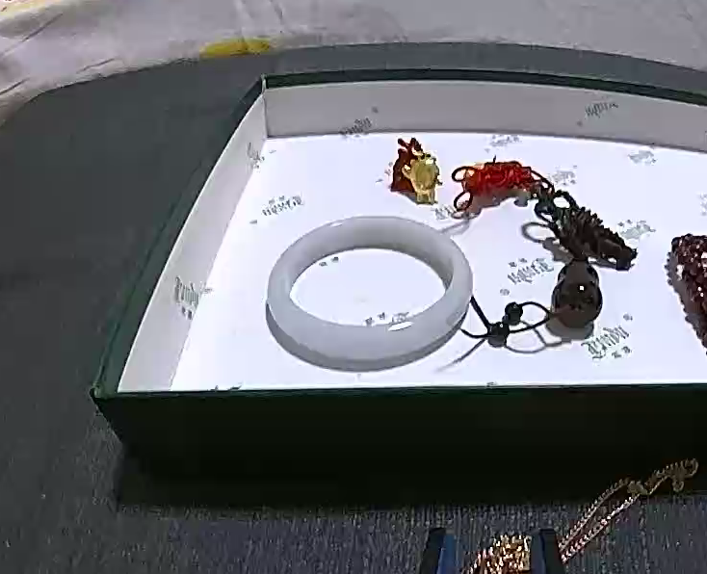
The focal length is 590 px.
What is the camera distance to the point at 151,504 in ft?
0.496

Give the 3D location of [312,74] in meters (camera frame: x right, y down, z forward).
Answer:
(-0.025, -0.110, 0.295)

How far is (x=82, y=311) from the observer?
0.219 meters

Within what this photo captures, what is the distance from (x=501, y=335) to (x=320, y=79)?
0.179 m

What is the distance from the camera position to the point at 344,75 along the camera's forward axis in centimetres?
29.4

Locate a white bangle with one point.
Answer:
(370,292)

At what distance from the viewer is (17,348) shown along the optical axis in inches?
8.17

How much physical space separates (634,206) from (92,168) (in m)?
0.288

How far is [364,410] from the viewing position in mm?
131

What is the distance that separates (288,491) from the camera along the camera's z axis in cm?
15.0

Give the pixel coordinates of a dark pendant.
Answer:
[577, 287]

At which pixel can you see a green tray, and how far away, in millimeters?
[570,427], 133 millimeters

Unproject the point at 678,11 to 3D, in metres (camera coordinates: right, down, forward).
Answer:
(0.285, -0.282, 0.466)

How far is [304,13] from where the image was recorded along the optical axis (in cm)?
52.6

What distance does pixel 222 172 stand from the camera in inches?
9.65

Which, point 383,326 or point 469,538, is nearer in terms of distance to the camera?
point 469,538

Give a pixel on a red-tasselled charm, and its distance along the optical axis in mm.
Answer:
(493, 181), 241 mm

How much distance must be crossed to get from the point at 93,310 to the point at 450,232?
0.469ft

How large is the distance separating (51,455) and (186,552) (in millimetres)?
63

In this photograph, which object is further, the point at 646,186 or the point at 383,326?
the point at 646,186

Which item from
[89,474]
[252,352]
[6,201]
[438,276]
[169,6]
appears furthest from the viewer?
[169,6]
